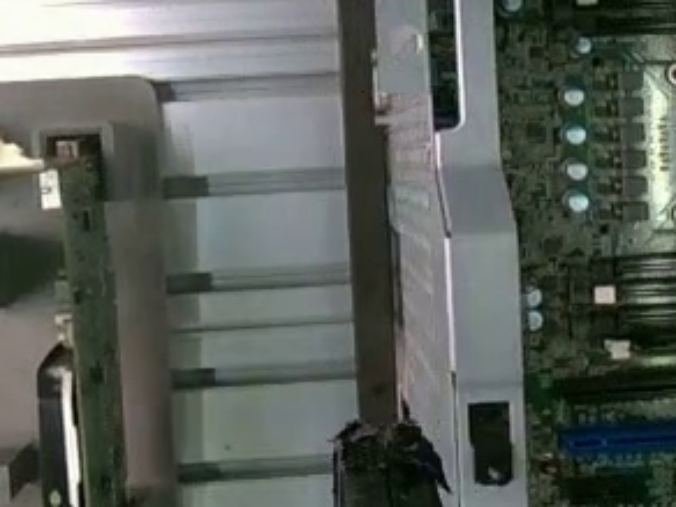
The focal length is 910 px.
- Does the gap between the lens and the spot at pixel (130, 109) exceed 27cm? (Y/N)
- Y
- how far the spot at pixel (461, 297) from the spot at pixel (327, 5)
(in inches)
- About 7.6in, straight-line.
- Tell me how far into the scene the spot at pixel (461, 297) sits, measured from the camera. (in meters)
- About 0.212m.
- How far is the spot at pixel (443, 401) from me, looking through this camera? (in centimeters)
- It's about 23.2cm away.
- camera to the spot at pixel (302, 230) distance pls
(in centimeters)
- 37.8cm.
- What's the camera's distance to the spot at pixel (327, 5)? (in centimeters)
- Around 36.8cm.
